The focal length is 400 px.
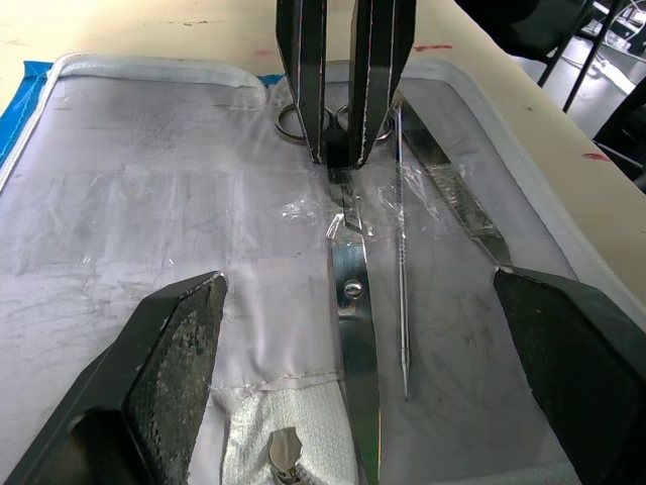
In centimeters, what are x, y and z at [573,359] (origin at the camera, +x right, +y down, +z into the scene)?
(4.3, 2.0, 6.9)

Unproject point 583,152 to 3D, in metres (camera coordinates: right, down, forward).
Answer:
(0.103, -0.036, 0.158)

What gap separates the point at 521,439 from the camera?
0.088m

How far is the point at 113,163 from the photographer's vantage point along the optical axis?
0.139m

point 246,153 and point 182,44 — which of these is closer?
point 246,153

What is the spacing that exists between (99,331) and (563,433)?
10.5 centimetres

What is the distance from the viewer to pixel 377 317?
0.348ft

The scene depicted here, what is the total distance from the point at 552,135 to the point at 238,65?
0.480 ft

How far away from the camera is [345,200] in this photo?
0.429ft

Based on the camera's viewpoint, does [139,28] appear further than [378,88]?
Yes

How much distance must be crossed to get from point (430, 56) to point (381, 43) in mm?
107

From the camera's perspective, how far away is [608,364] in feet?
0.201

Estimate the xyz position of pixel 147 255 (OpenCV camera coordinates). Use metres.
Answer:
(-0.051, 0.004, 0.116)

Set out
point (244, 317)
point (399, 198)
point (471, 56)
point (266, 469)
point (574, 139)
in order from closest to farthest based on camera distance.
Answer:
point (266, 469)
point (244, 317)
point (399, 198)
point (574, 139)
point (471, 56)

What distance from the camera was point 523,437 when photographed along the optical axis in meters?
0.089

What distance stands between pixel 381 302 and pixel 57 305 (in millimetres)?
86

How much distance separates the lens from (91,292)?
0.107m

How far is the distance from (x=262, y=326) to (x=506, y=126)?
0.127 metres

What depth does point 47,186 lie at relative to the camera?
0.428ft

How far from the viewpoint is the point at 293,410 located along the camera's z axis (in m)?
0.092

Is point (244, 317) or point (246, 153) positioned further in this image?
point (246, 153)

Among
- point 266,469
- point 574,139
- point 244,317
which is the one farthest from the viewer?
point 574,139
